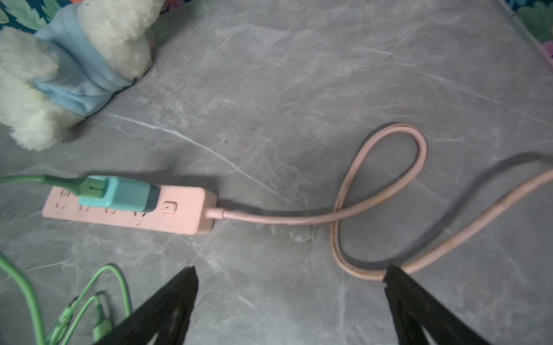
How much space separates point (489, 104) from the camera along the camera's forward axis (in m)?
0.181

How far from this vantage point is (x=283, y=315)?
173 millimetres

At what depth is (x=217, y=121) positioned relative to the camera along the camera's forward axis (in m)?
0.257

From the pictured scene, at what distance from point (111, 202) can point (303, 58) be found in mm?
251

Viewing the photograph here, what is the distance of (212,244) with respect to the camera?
0.206 metres

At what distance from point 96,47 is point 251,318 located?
0.347 m

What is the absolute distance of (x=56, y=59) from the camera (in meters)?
0.209

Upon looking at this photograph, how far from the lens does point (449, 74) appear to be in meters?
0.199

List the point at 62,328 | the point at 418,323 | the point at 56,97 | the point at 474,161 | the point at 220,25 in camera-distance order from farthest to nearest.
the point at 220,25 → the point at 56,97 → the point at 62,328 → the point at 474,161 → the point at 418,323

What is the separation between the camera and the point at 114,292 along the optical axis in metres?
0.219

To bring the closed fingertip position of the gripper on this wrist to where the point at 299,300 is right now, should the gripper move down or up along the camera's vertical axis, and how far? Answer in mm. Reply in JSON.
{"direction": "down", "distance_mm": 60}

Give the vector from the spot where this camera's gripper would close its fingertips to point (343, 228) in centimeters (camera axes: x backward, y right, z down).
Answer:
(-8.6, 5.4, 0.2)

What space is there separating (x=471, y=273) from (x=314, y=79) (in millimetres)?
226

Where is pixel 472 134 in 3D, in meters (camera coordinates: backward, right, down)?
(-0.177, 0.171, -0.028)

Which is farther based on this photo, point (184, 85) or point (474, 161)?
point (184, 85)

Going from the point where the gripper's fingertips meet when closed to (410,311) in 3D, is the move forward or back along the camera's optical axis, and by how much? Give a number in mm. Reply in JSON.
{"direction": "back", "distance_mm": 19}

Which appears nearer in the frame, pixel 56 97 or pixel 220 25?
pixel 56 97

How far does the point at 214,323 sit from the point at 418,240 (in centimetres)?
19.8

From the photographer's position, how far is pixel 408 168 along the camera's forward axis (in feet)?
0.594

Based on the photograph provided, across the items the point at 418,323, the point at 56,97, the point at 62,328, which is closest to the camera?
the point at 418,323

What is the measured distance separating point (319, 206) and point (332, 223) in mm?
19

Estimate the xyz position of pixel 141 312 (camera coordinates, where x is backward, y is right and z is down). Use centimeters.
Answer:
(-6.5, -4.8, 4.5)

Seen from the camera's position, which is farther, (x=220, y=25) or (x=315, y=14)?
(x=220, y=25)

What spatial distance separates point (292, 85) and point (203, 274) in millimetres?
225

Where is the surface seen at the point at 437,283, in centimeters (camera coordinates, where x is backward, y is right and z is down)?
(-15.2, 11.9, 8.5)

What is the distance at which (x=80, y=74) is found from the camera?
24.5 centimetres

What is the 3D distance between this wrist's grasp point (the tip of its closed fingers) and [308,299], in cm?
9.8
